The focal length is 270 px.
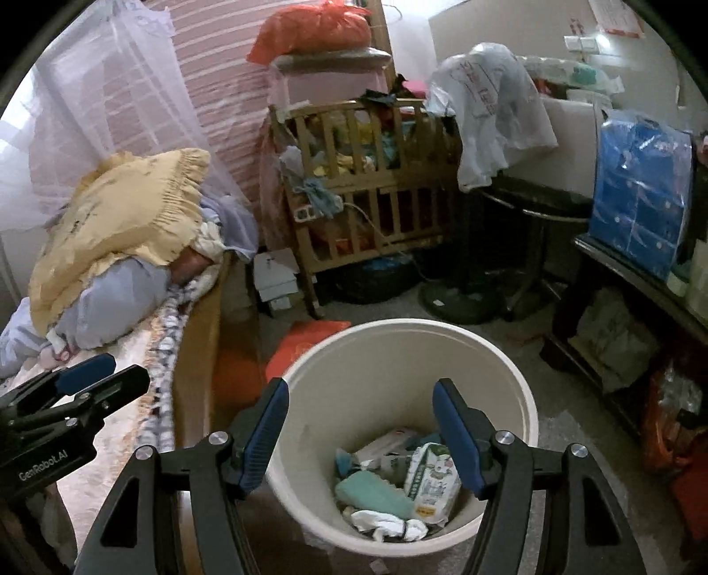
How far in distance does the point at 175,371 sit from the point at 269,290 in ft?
2.641

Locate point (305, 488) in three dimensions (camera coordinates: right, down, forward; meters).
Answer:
(-0.054, 0.187, 0.246)

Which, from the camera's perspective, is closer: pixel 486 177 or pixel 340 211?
pixel 486 177

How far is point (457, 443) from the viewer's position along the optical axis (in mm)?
81

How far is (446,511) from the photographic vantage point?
28.0 centimetres

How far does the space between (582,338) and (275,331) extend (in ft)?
3.649

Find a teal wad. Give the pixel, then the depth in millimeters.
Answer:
(372, 493), 303 millimeters

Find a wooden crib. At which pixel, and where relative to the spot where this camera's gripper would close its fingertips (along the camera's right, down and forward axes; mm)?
(367, 186), offset (43, -502, 797)

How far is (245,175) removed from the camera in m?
1.321

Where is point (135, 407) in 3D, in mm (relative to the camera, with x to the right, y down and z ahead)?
(-296, 126, 262)

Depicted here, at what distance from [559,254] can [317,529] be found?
1252 mm

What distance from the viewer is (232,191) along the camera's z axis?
821 millimetres

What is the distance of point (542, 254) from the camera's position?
912 mm

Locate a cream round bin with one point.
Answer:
(527, 389)

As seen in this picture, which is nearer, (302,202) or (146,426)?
(146,426)

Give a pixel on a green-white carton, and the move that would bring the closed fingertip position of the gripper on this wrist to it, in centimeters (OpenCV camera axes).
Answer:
(432, 482), offset (9.5, 17.8, 15.9)

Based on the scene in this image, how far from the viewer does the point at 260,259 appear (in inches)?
49.11

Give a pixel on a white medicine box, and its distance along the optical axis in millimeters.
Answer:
(385, 442), 410 millimeters

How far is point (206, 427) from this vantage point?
0.813 ft

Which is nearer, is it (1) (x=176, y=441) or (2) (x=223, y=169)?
(1) (x=176, y=441)

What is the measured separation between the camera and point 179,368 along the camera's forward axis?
330 mm

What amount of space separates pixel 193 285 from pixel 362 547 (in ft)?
1.688
